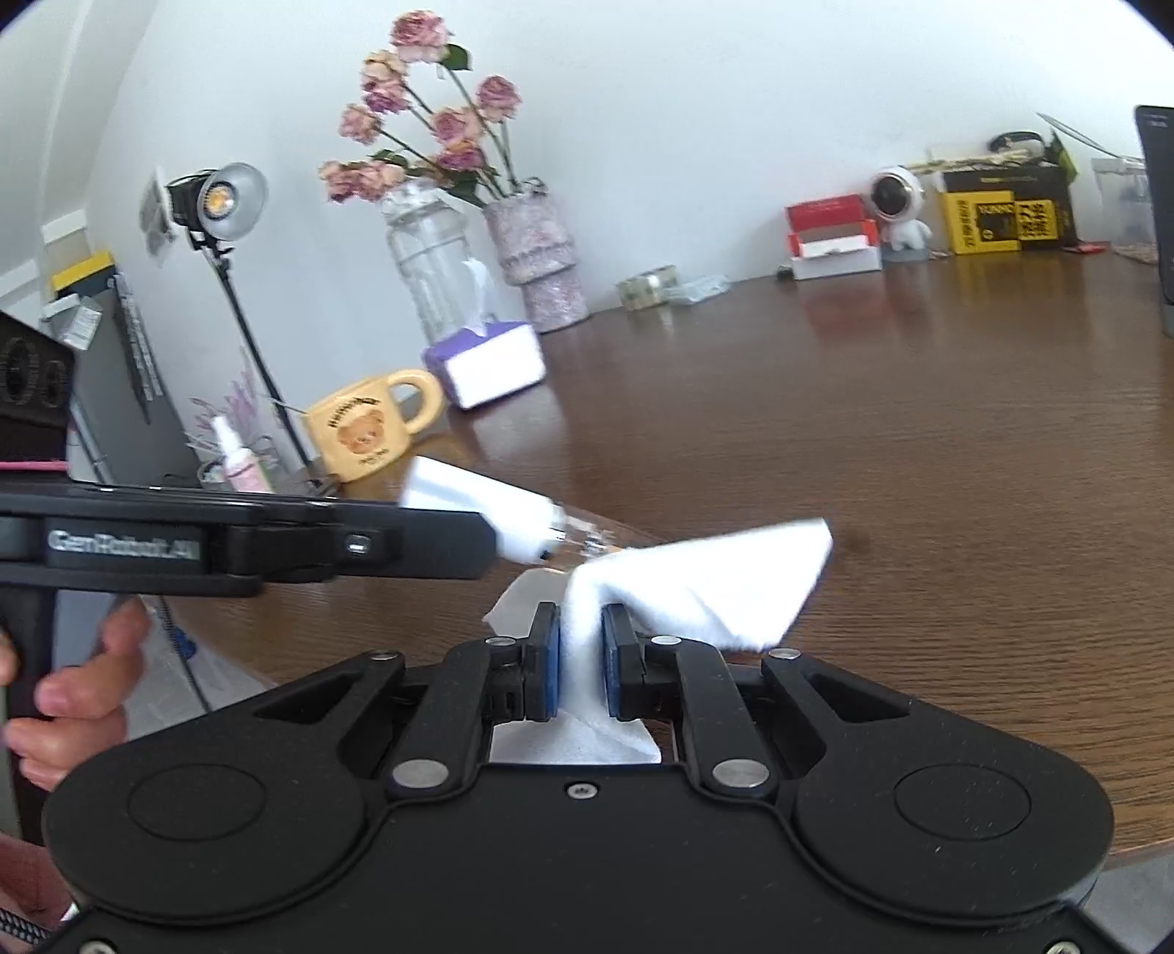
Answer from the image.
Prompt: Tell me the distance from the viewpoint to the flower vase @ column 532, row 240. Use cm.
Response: 79.2 centimeters

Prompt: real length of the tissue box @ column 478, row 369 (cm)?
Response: 10.9 centimeters

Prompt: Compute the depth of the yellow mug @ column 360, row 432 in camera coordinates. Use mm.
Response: 476 millimeters

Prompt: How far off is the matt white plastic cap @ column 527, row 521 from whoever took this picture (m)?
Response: 0.155 meters

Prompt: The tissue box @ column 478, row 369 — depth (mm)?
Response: 534 millimeters

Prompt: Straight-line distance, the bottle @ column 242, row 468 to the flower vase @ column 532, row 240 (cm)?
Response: 55.0 centimeters

